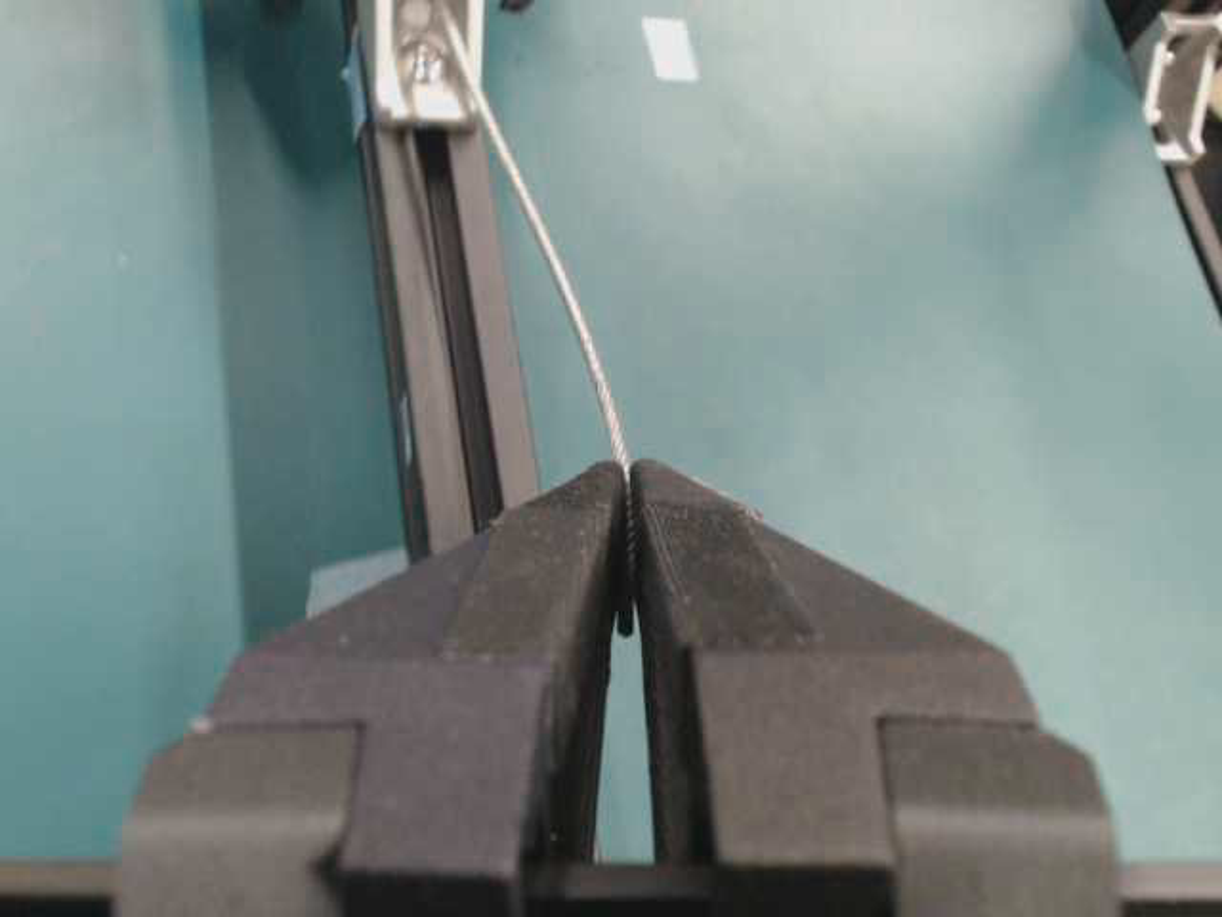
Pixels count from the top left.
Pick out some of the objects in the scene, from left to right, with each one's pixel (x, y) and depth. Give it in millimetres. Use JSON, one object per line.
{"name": "silver metal bracket", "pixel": [415, 79], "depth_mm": 215}
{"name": "black metal rail", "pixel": [457, 388], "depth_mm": 201}
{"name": "silver metal bracket", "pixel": [1182, 69], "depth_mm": 319}
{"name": "black metal rail", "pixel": [1196, 188], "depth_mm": 319}

